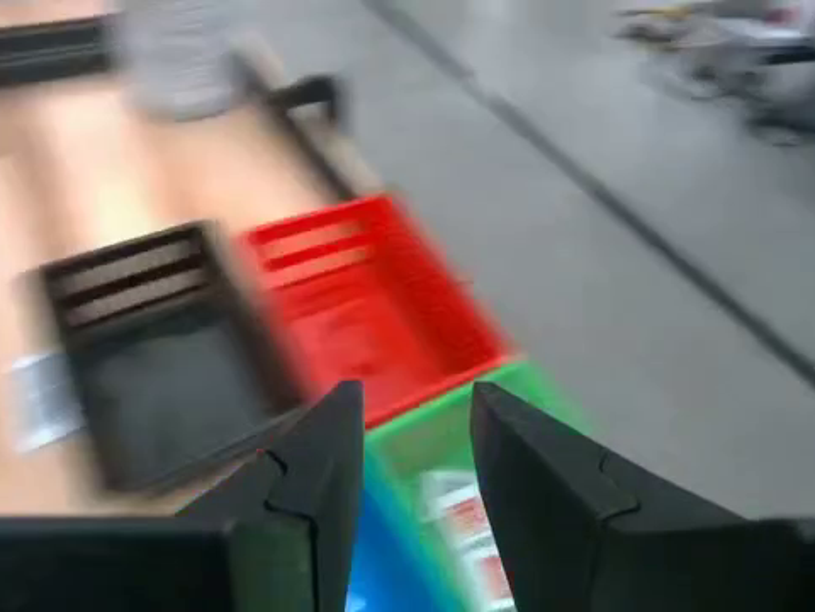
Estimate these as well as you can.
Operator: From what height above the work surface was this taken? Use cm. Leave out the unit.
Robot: 31.4
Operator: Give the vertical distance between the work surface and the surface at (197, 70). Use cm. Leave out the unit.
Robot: 4.4
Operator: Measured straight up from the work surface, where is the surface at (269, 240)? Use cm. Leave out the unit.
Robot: 4.6
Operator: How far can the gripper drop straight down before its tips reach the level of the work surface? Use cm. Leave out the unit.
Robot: 21.8
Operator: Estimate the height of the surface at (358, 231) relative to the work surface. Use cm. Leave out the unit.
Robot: 3.1
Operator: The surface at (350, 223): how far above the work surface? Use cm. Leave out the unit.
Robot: 4.0
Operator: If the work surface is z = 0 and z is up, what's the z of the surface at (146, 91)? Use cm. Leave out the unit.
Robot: 2.2
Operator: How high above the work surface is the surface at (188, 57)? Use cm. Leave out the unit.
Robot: 5.7
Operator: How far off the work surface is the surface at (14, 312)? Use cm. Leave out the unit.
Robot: 0.0
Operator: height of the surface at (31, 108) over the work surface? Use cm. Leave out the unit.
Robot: 0.0
